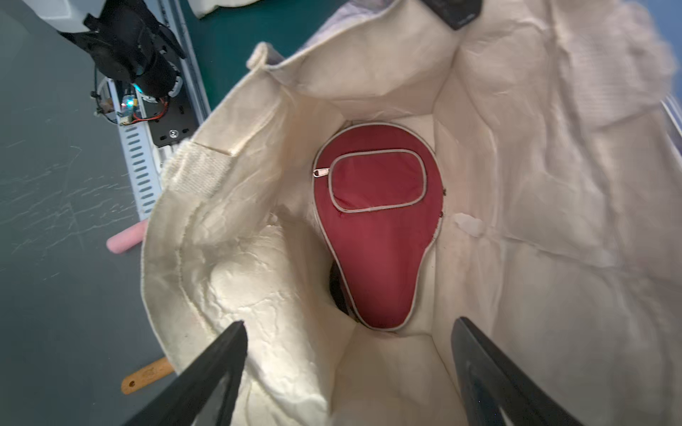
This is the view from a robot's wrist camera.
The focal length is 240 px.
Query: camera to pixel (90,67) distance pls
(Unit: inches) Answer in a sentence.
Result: Pixel (90,67) sits about 15.9 inches away.
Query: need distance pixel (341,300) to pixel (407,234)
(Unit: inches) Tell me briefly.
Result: Somewhere around 5.5 inches.
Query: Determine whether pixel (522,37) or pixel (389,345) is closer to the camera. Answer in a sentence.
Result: Pixel (522,37) is closest.
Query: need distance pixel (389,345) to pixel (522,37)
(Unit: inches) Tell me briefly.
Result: Roughly 12.9 inches in a straight line.
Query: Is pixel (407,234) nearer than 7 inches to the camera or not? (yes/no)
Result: No.
